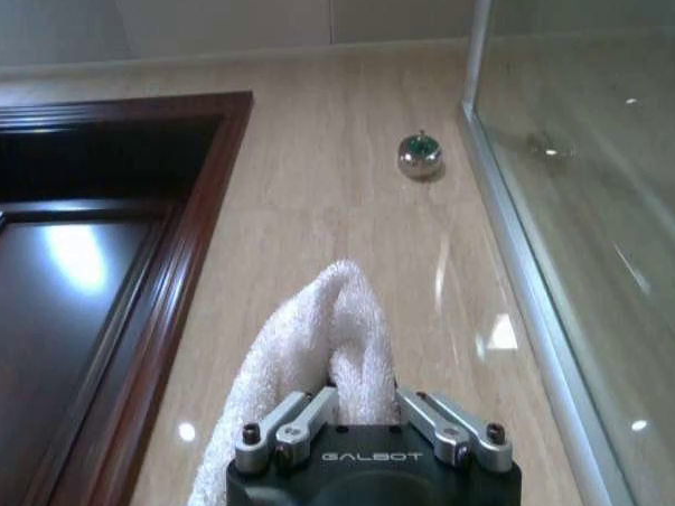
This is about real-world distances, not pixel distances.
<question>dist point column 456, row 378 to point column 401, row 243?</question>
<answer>Around 214 millimeters.</answer>
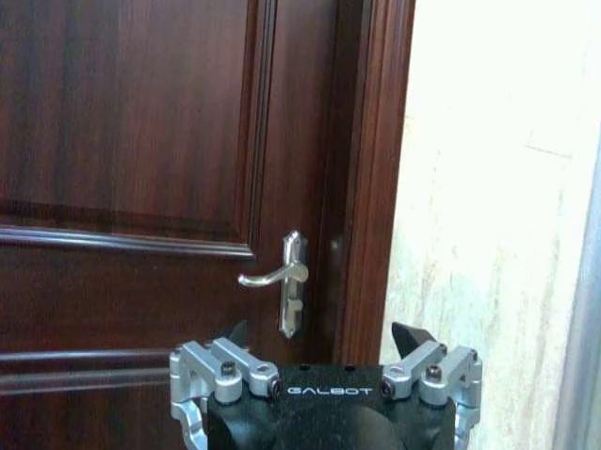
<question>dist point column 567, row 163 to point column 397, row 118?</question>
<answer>Around 422 millimeters.</answer>
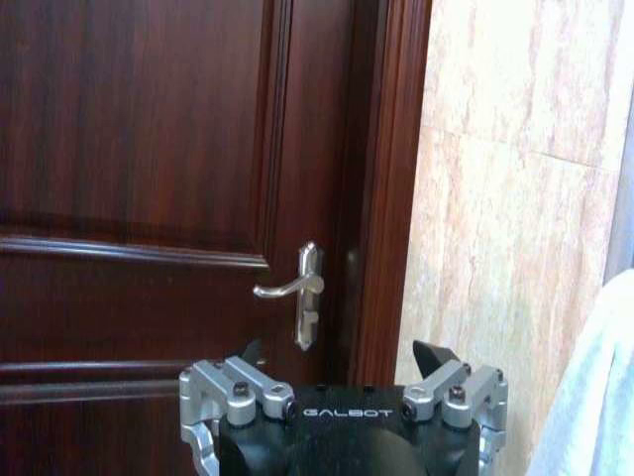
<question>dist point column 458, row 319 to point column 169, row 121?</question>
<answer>Around 534 millimeters.</answer>
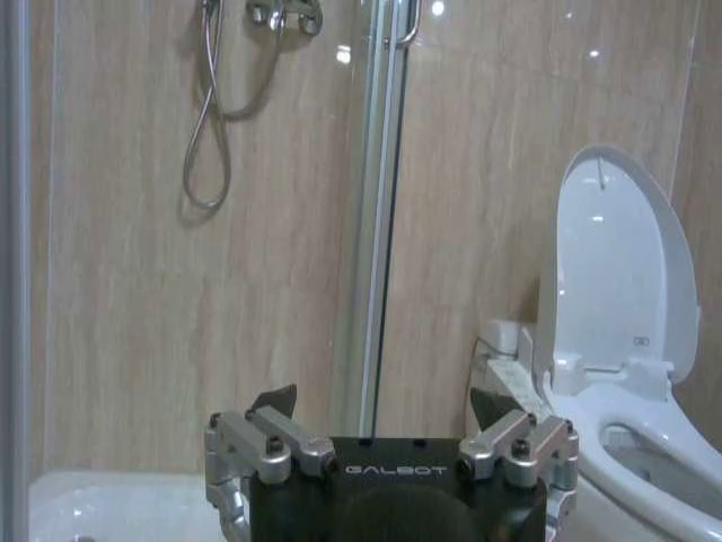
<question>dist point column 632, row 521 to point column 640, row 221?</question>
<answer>Around 596 millimeters.</answer>
